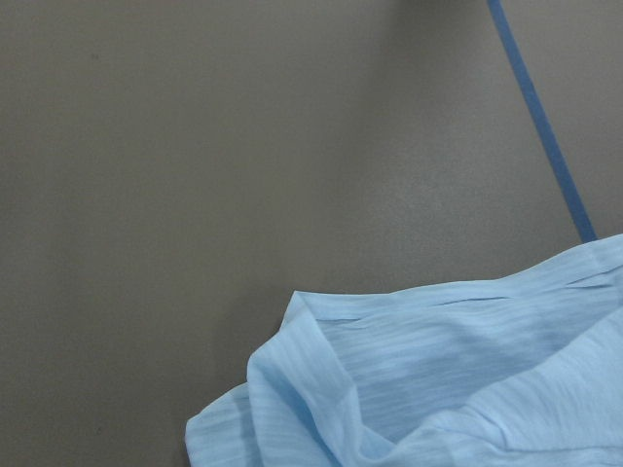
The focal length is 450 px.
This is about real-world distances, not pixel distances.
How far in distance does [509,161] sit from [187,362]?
0.217 m

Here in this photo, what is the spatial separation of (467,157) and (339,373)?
0.503 feet

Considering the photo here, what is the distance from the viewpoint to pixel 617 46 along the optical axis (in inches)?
12.70

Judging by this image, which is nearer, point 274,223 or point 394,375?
point 394,375

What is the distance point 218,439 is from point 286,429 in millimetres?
31

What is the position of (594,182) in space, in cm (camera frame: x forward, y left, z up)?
(27.5, -17.2, 3.3)

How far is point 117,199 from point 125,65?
96 millimetres

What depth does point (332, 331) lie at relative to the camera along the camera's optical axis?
226 mm

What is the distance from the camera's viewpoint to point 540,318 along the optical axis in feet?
0.774

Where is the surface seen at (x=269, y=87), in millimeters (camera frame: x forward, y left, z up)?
(287, 27, 94)

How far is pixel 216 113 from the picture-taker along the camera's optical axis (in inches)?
10.87

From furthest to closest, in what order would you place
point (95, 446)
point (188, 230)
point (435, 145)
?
point (435, 145)
point (188, 230)
point (95, 446)

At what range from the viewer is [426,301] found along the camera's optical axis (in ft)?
0.774

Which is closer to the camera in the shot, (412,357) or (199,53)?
(412,357)

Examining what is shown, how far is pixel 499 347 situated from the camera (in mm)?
228

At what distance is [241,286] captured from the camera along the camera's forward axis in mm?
233

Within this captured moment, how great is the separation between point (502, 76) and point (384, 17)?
0.091m

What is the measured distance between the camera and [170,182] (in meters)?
0.255

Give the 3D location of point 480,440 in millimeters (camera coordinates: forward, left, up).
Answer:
(203, -76, -92)

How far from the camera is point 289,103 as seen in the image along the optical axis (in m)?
0.283

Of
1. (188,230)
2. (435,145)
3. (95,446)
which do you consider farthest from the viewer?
(435,145)

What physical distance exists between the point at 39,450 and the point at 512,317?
23.2cm

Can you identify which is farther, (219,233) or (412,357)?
(219,233)
